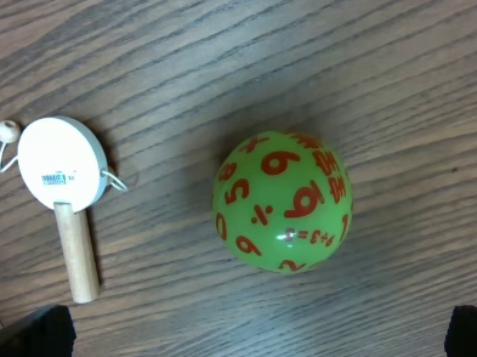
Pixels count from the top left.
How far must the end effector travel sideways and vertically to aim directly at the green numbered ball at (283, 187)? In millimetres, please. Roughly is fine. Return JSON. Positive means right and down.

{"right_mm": 11, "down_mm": -6}

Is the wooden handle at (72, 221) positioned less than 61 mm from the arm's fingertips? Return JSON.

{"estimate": false}

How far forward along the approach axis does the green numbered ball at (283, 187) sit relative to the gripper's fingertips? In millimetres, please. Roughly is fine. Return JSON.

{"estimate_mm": 68}

